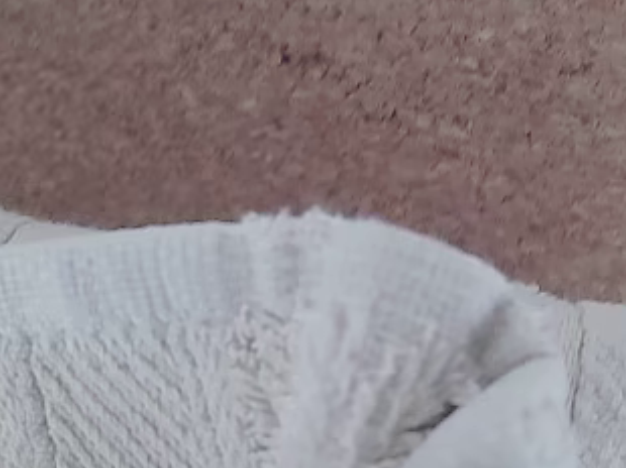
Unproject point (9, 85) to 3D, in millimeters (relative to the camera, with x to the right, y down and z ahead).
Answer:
(-44, -22, 152)

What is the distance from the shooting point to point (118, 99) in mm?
152

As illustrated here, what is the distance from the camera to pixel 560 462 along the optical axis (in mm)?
92

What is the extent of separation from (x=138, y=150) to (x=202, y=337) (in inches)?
2.36

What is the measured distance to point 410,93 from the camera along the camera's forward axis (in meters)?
0.152

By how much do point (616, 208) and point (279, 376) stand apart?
0.074 metres

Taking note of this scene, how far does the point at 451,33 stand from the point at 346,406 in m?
0.075

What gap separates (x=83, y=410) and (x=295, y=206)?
0.059 metres

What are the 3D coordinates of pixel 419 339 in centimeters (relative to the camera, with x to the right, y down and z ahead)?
(0.9, 0.9, 9.3)

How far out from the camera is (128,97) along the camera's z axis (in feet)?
0.498

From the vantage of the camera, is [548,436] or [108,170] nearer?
[548,436]

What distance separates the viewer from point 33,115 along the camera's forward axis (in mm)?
152

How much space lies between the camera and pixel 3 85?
0.499 feet

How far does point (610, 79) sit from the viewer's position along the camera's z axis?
152 mm

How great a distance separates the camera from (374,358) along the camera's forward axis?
93 millimetres

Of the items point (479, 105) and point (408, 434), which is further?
point (479, 105)

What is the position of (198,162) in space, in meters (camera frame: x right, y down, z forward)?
(-0.016, -0.010, 0.152)

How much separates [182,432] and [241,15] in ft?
0.238

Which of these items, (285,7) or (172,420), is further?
(285,7)

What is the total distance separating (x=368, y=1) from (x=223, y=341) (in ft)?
0.233

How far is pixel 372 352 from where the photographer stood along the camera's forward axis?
3.68 inches
